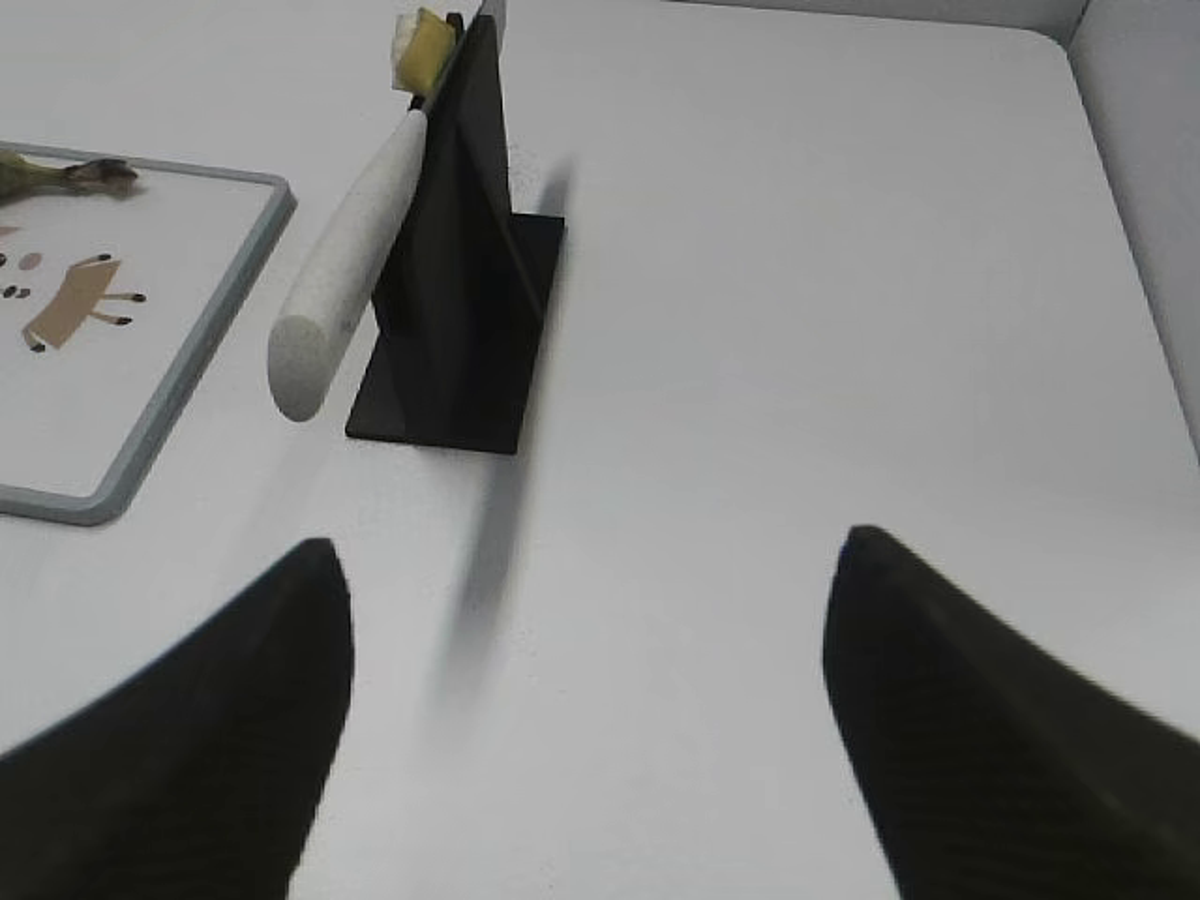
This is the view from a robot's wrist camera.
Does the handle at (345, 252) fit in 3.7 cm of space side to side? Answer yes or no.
Yes.
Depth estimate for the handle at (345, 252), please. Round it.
29 cm or so.
